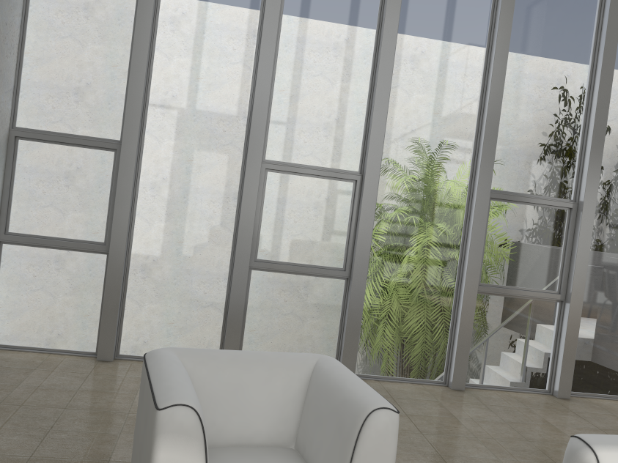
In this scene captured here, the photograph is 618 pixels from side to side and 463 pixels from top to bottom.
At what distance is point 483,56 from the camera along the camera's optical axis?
518cm

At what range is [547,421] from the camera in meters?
4.65

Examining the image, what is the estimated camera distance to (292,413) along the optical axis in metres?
2.62

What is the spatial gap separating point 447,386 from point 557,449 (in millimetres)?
1276

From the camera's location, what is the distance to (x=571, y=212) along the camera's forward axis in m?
5.34

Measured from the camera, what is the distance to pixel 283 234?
16.6 feet

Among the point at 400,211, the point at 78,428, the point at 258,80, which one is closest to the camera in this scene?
the point at 78,428

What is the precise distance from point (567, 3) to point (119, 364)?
4.52 meters

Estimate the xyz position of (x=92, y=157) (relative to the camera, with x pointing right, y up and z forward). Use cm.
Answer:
(-161, 55, 482)

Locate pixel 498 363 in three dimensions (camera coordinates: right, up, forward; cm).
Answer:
(156, -108, 536)

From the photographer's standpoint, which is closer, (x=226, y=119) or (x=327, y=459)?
(x=327, y=459)

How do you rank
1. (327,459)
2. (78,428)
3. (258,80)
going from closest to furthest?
(327,459) < (78,428) < (258,80)

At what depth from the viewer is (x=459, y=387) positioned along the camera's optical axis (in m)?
5.21

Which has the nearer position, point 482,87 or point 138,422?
point 138,422

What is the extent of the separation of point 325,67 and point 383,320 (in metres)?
2.05

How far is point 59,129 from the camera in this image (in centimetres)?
478

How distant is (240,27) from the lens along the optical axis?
491 centimetres

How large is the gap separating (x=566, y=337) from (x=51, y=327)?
404 centimetres

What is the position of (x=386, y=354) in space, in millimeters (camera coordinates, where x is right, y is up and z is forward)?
(624, -990, 5230)

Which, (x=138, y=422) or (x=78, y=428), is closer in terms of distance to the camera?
(x=138, y=422)

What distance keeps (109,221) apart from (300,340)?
67.6 inches

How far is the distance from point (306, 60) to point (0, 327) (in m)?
3.03

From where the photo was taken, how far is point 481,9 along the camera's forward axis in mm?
5152
